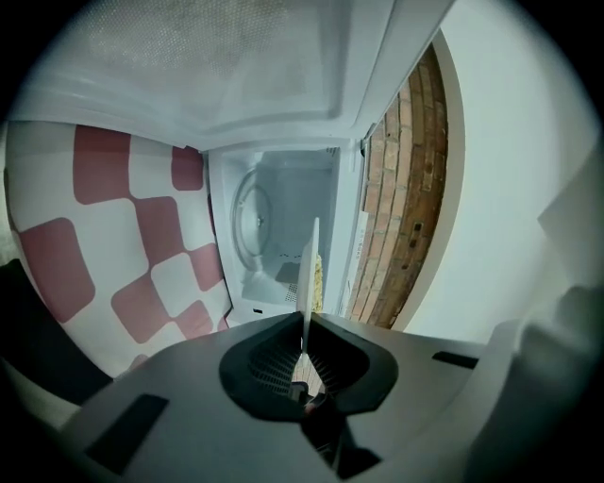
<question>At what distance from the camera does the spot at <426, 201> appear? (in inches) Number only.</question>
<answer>18.4</answer>
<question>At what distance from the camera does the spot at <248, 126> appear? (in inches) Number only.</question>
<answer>5.4</answer>
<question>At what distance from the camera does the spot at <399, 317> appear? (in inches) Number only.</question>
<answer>23.9</answer>
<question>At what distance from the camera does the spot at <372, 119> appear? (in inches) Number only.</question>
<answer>4.1</answer>
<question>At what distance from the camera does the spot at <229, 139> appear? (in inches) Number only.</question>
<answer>6.3</answer>
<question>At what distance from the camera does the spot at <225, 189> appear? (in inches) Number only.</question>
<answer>8.3</answer>
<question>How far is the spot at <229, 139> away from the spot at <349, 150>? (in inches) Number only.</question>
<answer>6.4</answer>
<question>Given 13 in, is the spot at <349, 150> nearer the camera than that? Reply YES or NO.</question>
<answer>YES.</answer>
